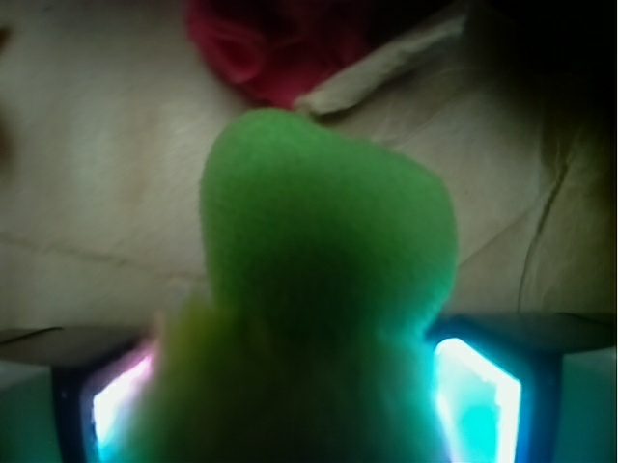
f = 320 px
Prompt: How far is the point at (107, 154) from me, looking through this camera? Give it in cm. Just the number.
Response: 6.8

